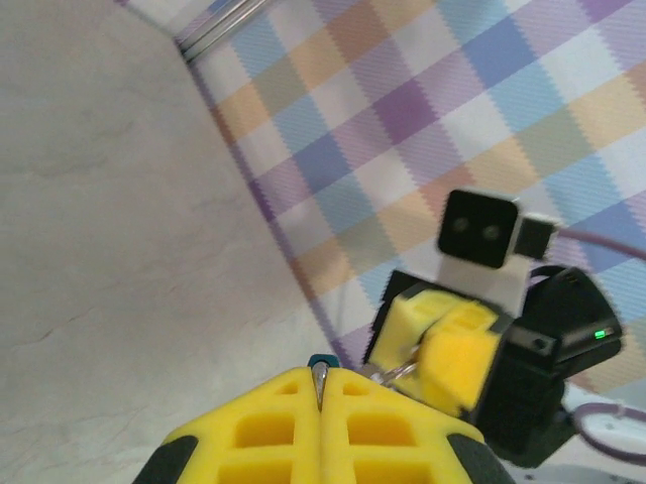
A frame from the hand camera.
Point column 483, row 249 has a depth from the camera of twenty-three centimetres.
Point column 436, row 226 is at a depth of seventy centimetres.
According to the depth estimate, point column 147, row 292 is thirty-six centimetres from the camera.
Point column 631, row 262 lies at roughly sixty-two centimetres from the camera.
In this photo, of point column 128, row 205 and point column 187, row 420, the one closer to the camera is point column 187, row 420.
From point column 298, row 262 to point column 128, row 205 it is forty-one centimetres.
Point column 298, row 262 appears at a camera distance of seventy-seven centimetres.
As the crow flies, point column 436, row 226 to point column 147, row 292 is fifty centimetres.
